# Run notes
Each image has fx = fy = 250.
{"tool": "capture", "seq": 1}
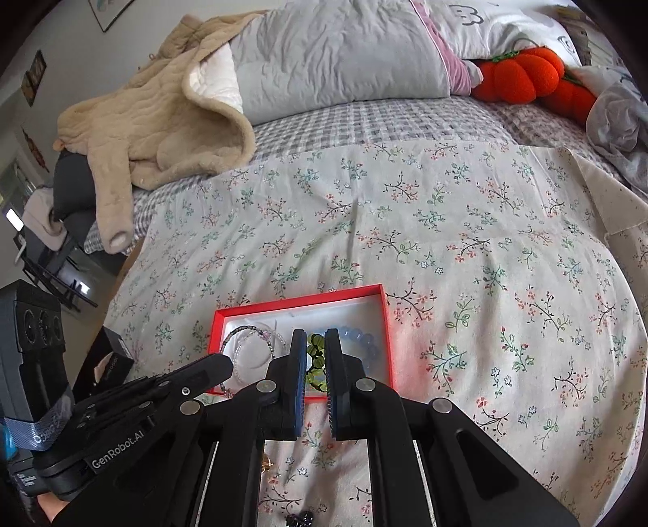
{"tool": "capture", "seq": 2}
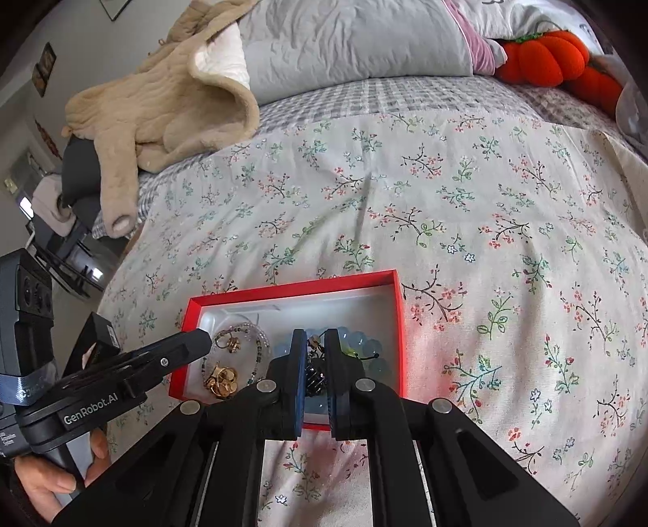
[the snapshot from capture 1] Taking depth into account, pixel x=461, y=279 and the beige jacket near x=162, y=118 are 1.044 metres apart.
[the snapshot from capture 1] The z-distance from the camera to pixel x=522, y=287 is 0.206 metres.
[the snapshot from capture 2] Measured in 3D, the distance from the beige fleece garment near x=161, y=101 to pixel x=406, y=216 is 0.961 metres.
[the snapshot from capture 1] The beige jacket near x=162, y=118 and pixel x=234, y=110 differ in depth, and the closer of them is pixel x=234, y=110.
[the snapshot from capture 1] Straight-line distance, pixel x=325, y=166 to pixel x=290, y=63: 0.405 metres.
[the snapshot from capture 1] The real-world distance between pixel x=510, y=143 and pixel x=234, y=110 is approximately 0.558 metres.
